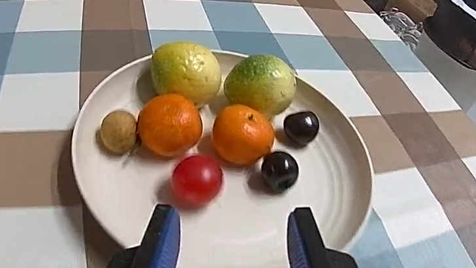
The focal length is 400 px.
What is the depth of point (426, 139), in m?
0.35
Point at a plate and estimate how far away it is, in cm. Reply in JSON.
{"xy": [337, 209], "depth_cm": 25.8}
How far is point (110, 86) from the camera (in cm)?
27.6
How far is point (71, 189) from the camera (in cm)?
23.5
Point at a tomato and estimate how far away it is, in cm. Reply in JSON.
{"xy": [196, 181], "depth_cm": 22.7}
